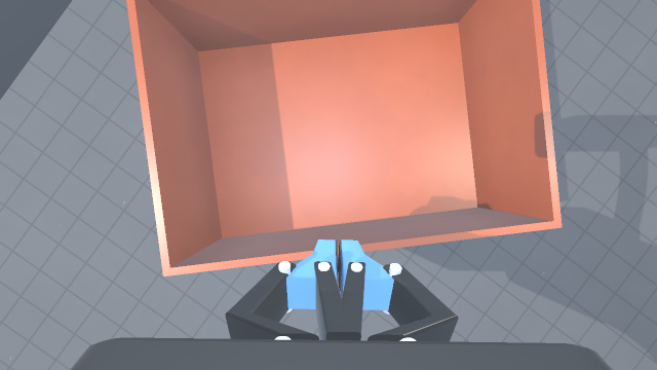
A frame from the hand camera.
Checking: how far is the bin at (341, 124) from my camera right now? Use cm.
The camera is 22 centimetres from the bin at (341, 124).
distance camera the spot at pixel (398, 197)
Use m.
It's roughly 0.22 metres from the lens.
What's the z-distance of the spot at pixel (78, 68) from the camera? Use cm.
The camera is 22 centimetres from the spot at pixel (78, 68).
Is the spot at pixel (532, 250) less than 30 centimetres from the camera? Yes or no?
Yes.
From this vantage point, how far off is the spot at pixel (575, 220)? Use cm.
Around 23 centimetres.
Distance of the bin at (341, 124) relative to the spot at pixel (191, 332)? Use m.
~0.22 metres
